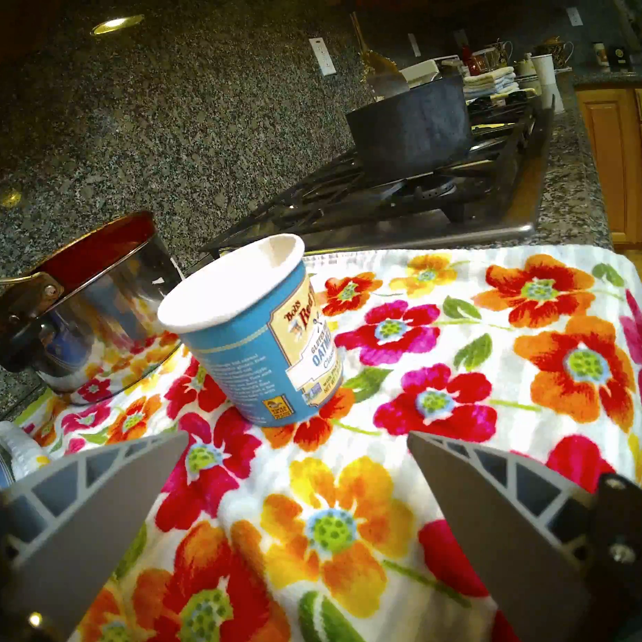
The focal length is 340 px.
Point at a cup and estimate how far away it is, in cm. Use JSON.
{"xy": [245, 313], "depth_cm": 14.5}
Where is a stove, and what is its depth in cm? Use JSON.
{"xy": [483, 199], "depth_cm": 27.6}
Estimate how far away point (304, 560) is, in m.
0.12
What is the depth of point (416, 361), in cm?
18.6
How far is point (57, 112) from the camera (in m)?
0.44
